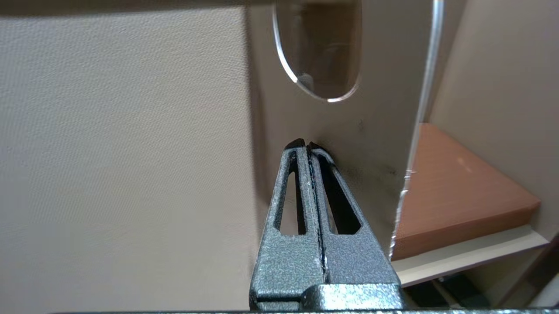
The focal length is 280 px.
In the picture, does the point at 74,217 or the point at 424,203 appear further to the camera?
the point at 424,203

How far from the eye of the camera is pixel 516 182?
0.752 metres

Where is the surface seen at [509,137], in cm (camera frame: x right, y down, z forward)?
(61.5, -6.0, 75.6)

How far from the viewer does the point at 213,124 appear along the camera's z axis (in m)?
0.188

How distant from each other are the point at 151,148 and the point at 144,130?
13mm

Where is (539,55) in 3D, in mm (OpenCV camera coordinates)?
(607, -244, 662)

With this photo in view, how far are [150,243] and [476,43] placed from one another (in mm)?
963

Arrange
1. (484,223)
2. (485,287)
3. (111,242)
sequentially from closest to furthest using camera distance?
1. (111,242)
2. (484,223)
3. (485,287)

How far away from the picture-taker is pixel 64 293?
23.2 cm

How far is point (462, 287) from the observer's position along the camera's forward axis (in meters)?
0.933

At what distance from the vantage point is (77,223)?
196 millimetres

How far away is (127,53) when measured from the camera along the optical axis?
0.507 feet

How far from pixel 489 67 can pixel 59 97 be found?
96.2 cm

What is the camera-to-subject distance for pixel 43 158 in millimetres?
167

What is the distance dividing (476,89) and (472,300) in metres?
0.665

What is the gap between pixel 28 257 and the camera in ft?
0.654

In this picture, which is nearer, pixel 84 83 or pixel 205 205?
pixel 84 83

